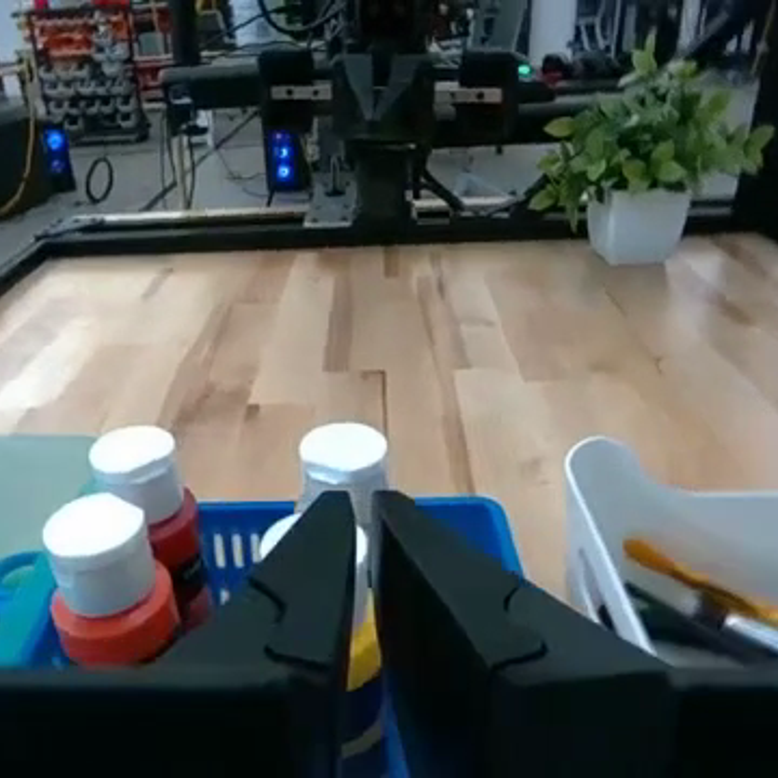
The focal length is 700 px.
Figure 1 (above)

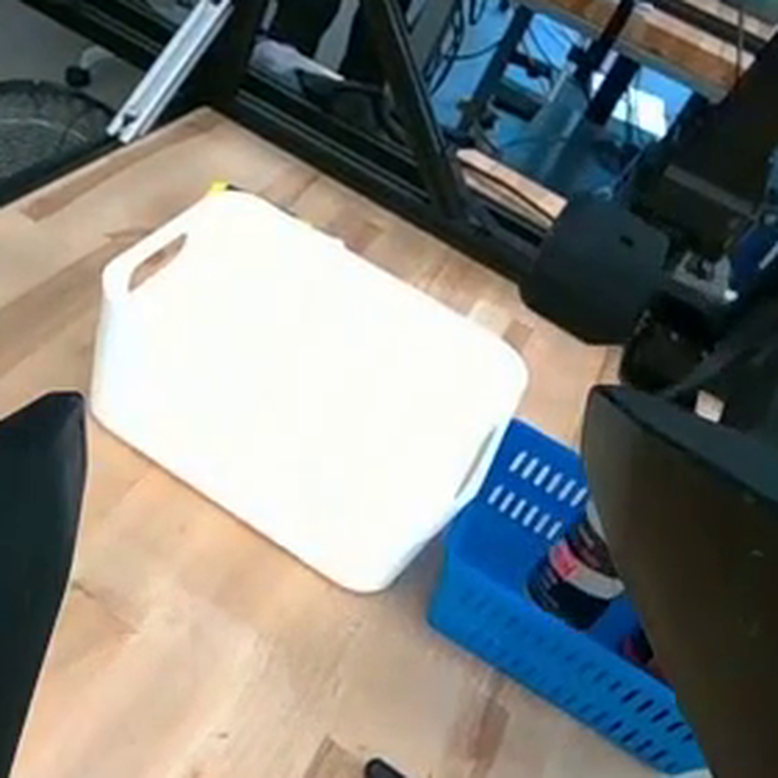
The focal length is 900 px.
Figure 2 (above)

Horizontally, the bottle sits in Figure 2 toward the right.
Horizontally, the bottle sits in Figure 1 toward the left.
